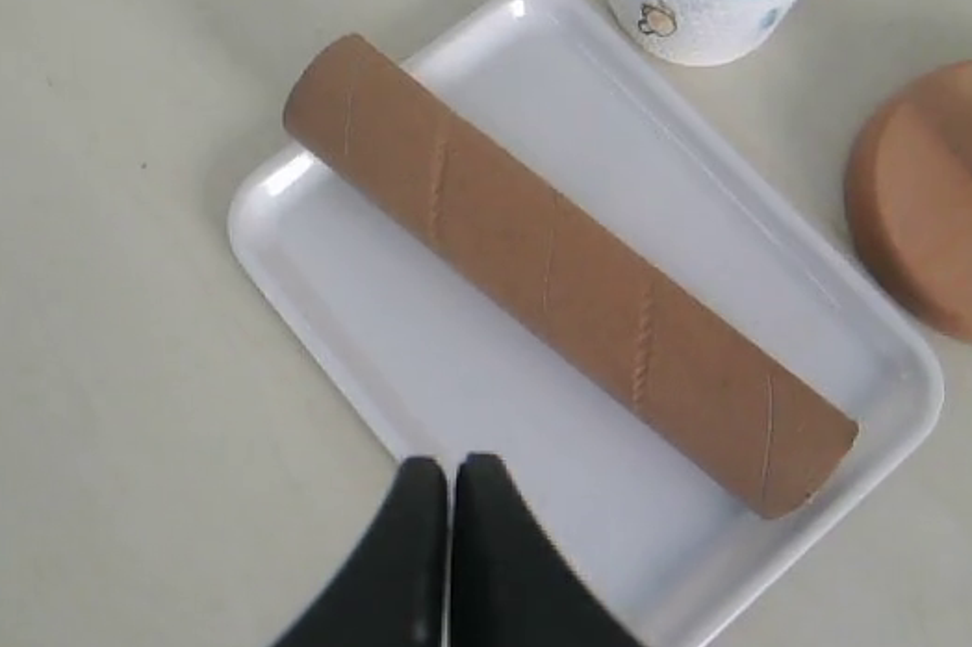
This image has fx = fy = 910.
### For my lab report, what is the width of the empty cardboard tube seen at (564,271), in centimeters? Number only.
4.8

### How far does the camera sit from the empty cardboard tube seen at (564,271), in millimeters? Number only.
341

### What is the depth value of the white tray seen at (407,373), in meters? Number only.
0.379

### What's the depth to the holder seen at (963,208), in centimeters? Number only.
38.2

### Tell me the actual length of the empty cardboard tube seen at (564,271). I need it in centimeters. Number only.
24.4

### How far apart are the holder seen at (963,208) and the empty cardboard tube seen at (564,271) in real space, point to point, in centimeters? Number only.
17.6

